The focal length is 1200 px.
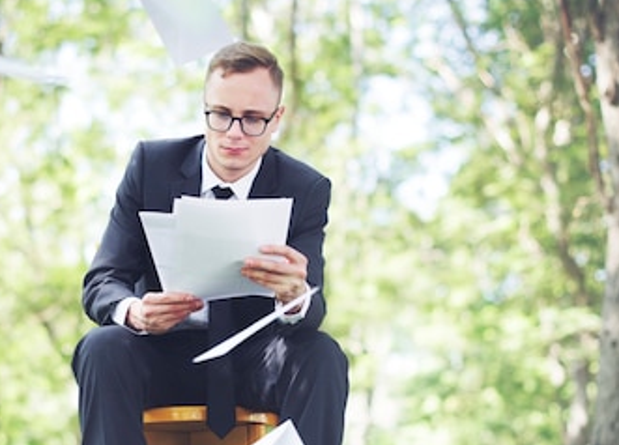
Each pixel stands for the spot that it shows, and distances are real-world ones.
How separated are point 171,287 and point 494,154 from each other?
470 inches

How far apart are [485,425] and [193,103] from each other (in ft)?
28.9

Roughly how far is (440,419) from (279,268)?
17.8 m

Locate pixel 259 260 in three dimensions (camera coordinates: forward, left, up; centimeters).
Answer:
(293, 12, -9)

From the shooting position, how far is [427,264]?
55.4ft

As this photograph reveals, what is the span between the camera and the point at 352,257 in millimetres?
16635

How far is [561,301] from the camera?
14769mm

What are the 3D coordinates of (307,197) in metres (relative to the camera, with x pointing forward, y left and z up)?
(3.46, 0.01, 0.07)

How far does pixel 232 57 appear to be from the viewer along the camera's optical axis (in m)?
3.30

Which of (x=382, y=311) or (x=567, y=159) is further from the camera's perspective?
(x=382, y=311)

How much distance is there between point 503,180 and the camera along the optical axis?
1323 centimetres

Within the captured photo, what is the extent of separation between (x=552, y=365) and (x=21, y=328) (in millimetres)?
8149

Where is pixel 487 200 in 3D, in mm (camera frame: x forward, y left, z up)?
(15025, -2188, 261)

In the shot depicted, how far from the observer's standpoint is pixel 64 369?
61.8 feet

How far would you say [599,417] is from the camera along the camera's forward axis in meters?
6.75

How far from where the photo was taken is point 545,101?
13.3m

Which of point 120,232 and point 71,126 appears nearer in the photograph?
point 120,232

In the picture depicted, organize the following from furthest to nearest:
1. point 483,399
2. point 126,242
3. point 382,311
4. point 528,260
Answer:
point 483,399 > point 382,311 > point 528,260 > point 126,242

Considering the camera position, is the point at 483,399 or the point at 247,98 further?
the point at 483,399

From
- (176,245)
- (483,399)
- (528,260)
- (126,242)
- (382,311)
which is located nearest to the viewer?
(176,245)

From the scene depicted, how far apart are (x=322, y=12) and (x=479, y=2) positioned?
3.30 meters

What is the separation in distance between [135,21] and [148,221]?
13.5 m

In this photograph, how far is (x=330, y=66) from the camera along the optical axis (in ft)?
51.3
